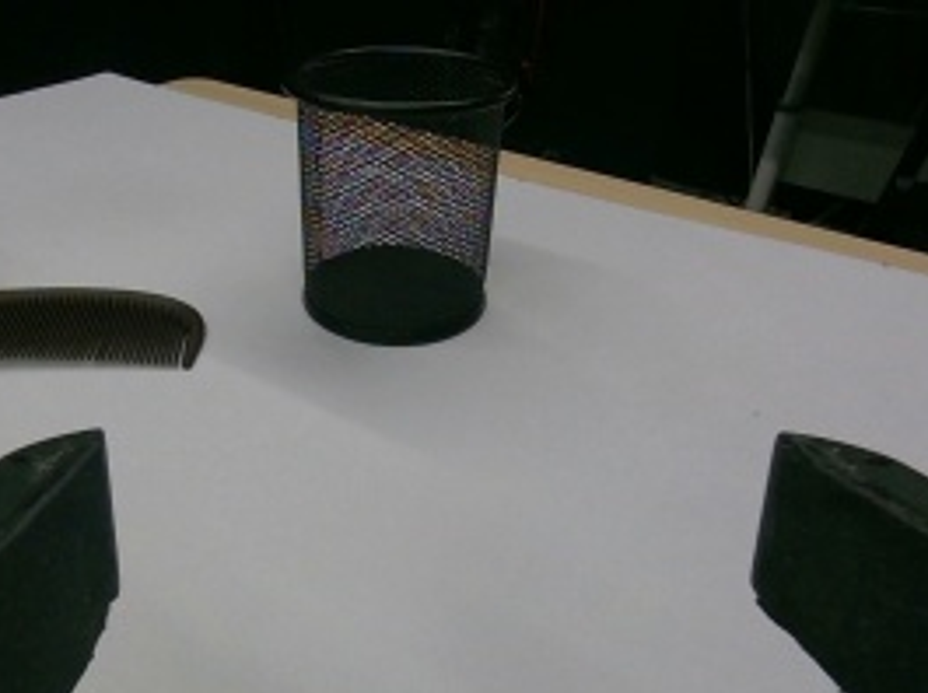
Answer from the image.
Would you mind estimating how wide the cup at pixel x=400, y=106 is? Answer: 7.4 cm
